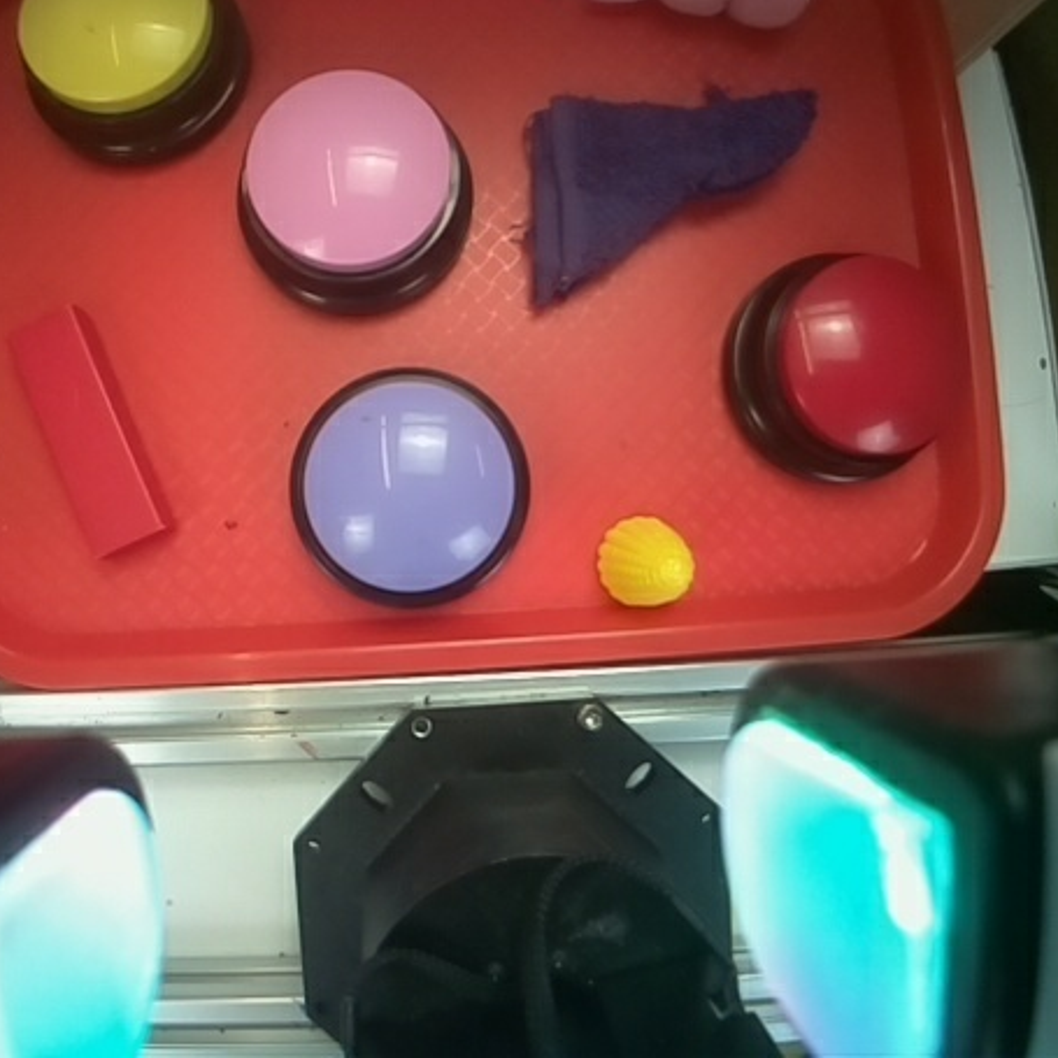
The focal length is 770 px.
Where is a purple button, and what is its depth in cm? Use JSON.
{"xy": [412, 484], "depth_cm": 26.1}
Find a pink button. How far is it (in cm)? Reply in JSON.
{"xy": [352, 175], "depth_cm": 26.8}
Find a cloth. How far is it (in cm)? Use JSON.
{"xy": [640, 175], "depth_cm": 28.1}
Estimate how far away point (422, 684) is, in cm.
28.5
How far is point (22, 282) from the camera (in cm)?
29.6
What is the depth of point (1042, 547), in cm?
30.5
